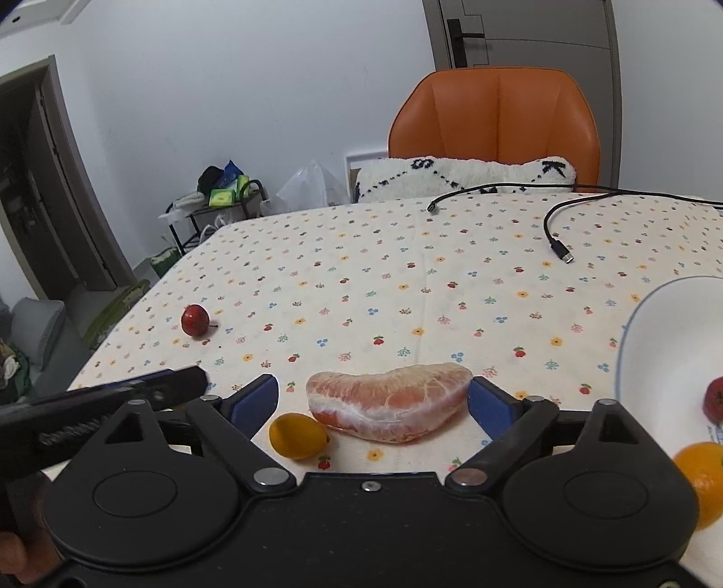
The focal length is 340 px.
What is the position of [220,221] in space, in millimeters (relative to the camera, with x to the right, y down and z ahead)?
(-806, -412, 1646)

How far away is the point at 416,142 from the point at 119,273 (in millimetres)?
2571

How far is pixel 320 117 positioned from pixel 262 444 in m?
1.604

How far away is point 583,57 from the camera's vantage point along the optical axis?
97.1cm

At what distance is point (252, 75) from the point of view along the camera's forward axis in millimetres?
1339

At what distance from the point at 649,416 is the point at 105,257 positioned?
3011 millimetres

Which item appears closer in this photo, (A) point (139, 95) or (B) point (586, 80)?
(B) point (586, 80)

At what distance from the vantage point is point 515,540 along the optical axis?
0.039 meters

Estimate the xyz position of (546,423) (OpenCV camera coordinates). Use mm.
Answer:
(44, 32, 73)

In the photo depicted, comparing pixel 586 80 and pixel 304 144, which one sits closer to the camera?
pixel 586 80

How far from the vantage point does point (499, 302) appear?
21.8 cm

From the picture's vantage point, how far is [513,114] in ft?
1.984

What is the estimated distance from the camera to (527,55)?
3.460ft

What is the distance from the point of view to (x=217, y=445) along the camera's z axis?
64 millimetres

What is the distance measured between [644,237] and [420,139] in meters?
0.561

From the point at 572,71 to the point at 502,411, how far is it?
5.353ft

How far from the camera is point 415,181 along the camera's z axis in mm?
648

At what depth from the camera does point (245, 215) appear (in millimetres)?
1612

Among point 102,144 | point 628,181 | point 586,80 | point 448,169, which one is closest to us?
point 448,169

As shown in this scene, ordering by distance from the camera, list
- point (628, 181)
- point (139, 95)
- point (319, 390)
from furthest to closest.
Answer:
point (139, 95) > point (628, 181) > point (319, 390)

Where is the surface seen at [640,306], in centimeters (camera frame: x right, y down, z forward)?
(13.9, 0.4, 13.4)

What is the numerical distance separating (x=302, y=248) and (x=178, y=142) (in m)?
1.892

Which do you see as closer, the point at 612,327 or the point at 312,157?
the point at 612,327
